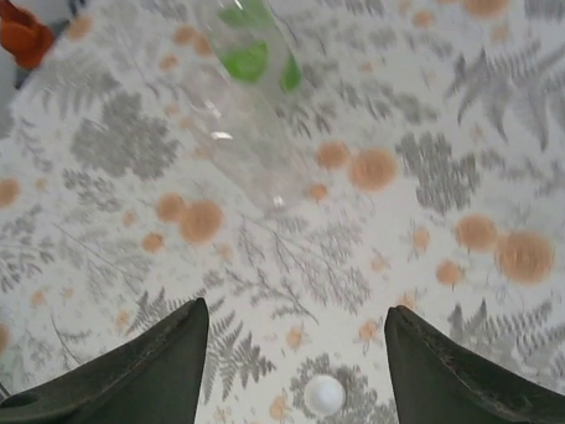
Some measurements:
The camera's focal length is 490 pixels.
[request] Does the straight-line distance between the gripper's fingertips and the small round white plastic cap @ <325, 393> exceed 20 cm?
[A] Yes
[B] No
[reply] [A]
[request] gripper close to the bottle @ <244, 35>: should it move right or left to back off?
[A] left
[B] right
[reply] [B]
[request] Select down or up: on screen, which way is the small round white plastic cap @ <325, 393> from the bottle?
[A] down
[B] up
[reply] [A]
